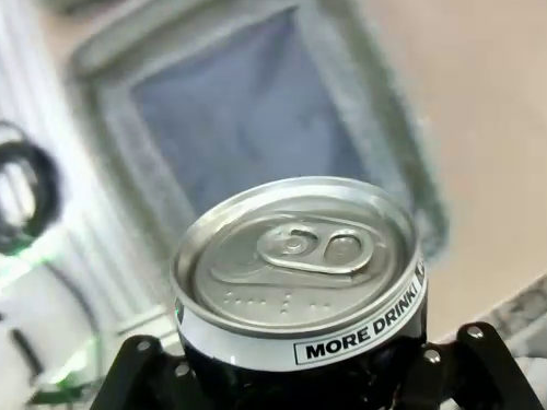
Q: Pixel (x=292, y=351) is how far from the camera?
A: around 8.6 cm
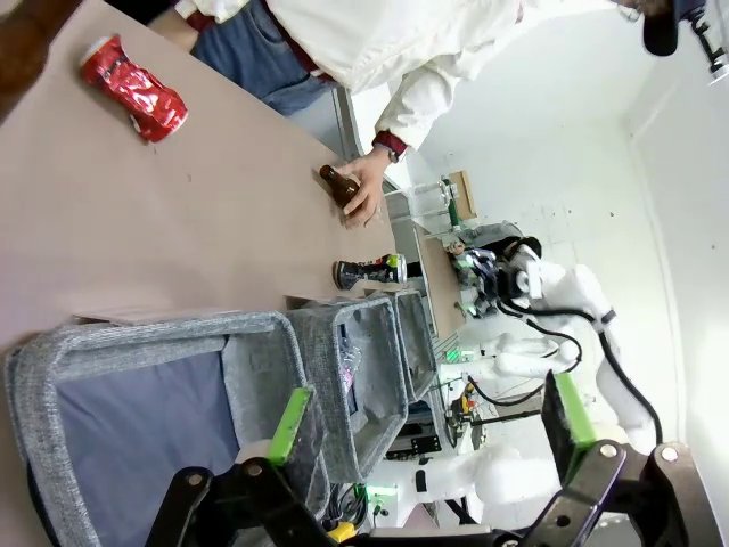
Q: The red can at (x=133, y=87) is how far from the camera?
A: around 32.0 cm
